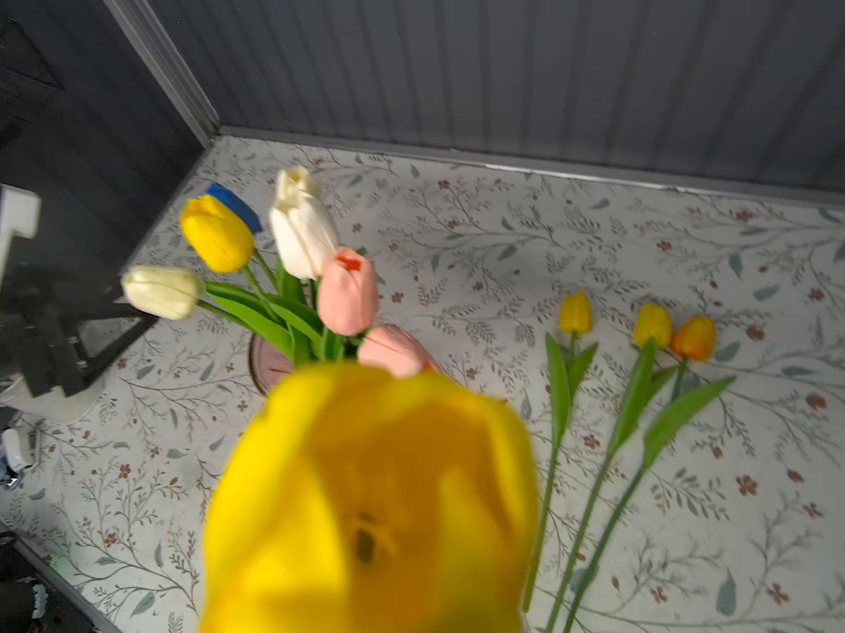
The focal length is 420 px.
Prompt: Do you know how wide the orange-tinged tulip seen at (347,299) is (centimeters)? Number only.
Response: 3.2

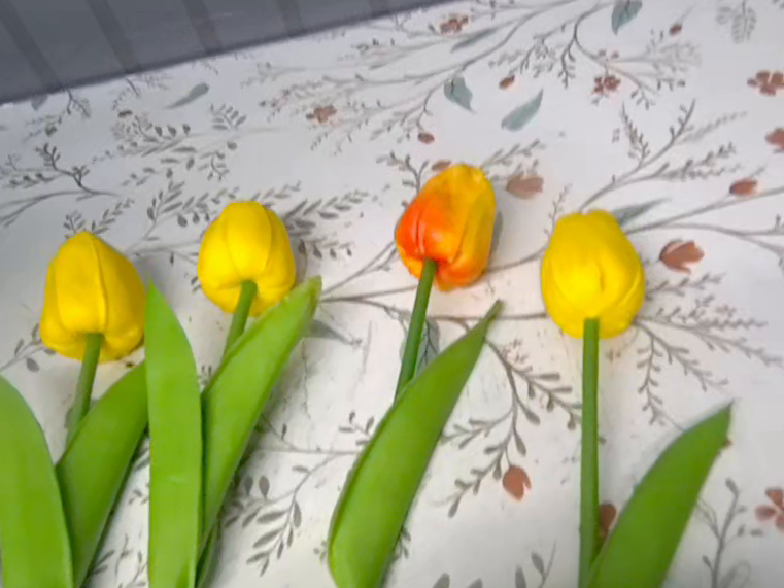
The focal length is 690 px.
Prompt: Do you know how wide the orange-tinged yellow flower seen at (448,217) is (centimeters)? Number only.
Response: 3.0

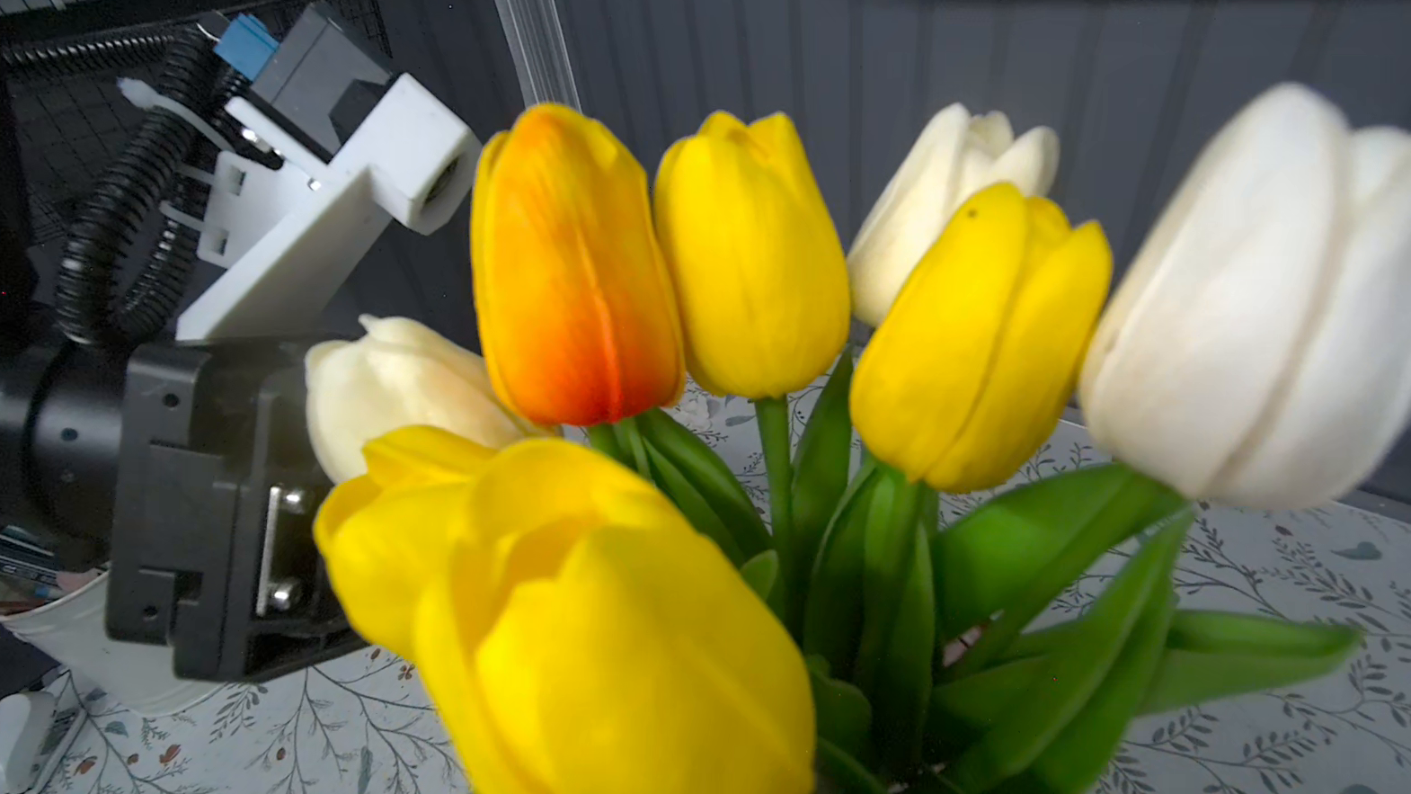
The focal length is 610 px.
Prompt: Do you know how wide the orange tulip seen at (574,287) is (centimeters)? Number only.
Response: 2.9

